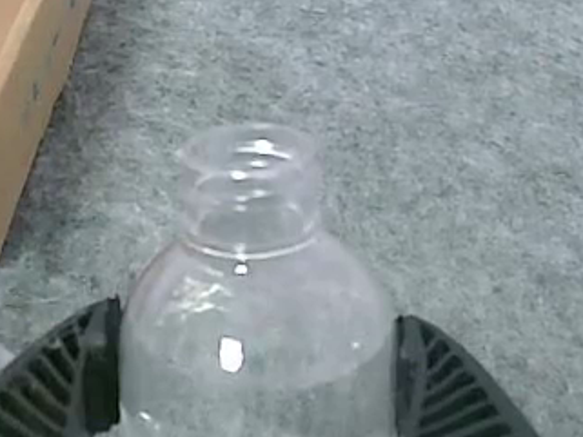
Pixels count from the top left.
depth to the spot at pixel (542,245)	28.3 cm.
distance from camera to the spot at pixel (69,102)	28.3 cm.
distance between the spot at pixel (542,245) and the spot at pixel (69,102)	17.0 cm.
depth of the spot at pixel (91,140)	27.5 cm.
